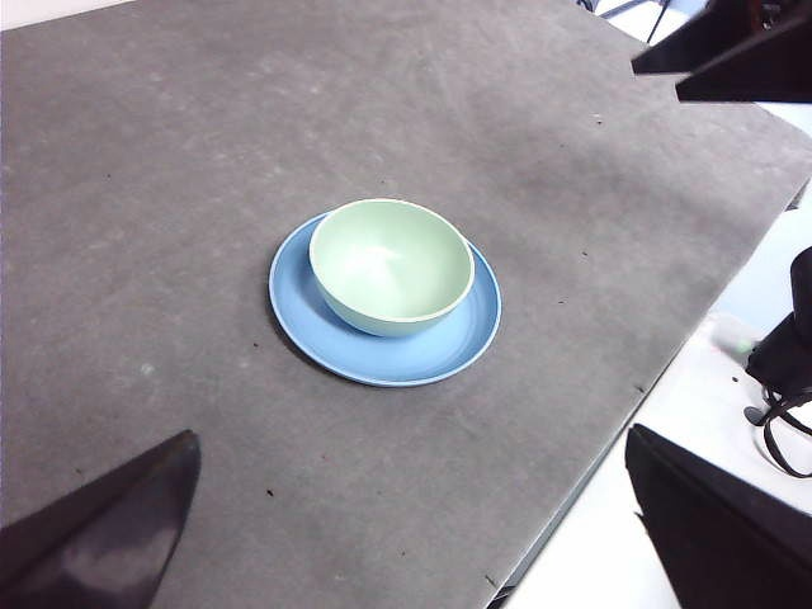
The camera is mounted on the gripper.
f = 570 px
In this image, is the bowl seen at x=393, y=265 less than 0.8 m from the tips of the fingers? (Y/N)
Y
Along the approach direction, how far must the gripper still advance to reach the plate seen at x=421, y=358?
0.329 m
For alignment with the plate, what lateral step should the arm take?
0.004 m to the right
